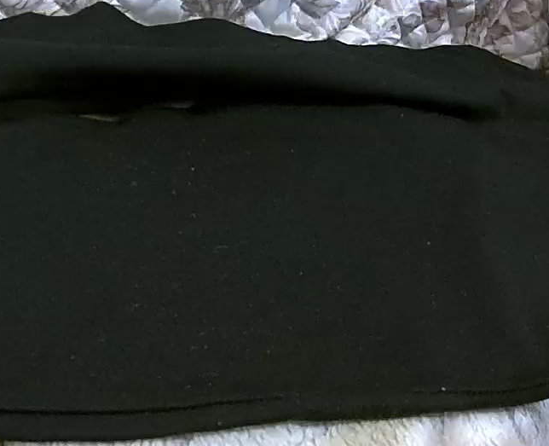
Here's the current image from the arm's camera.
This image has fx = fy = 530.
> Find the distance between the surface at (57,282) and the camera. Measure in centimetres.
14.7 cm
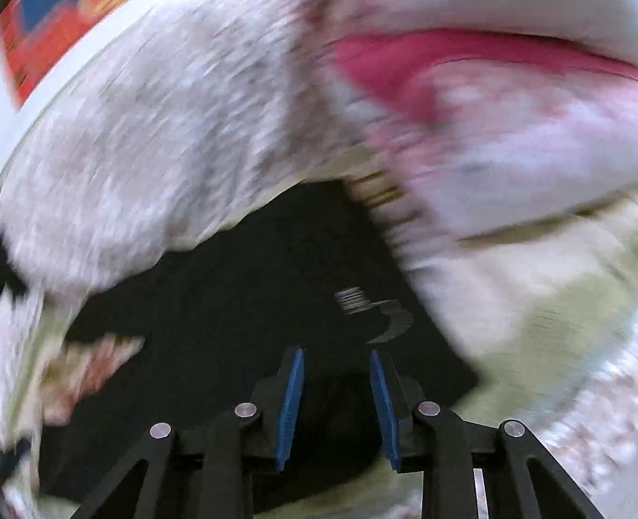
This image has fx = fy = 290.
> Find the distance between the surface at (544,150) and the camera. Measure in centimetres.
13.9 cm
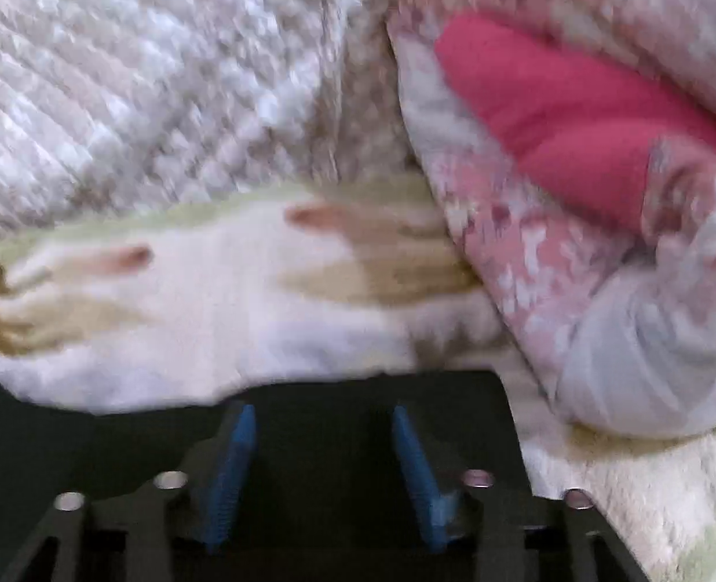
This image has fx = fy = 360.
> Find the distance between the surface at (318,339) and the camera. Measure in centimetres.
18.8 cm
